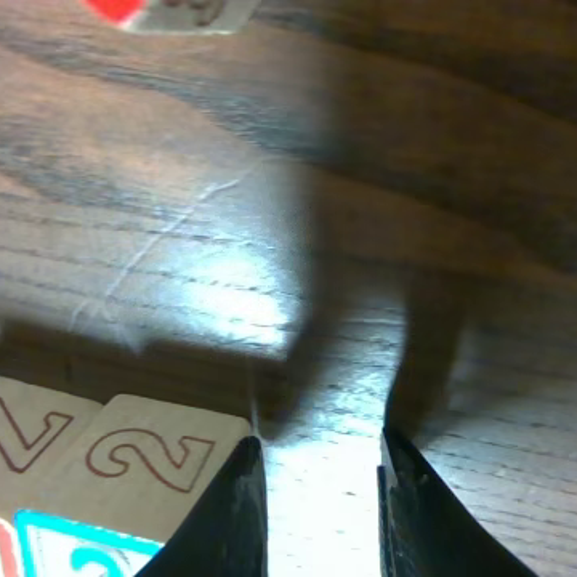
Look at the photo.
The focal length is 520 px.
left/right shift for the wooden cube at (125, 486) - 0.030 m to the left.
